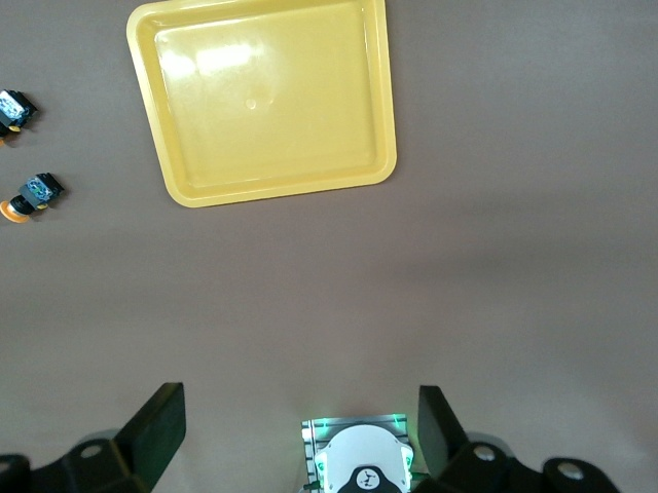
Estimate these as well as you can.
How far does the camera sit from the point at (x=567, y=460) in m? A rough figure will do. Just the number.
0.10
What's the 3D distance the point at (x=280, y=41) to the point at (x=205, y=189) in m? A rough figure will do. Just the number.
0.23
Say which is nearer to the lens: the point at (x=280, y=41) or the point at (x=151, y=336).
point at (x=280, y=41)
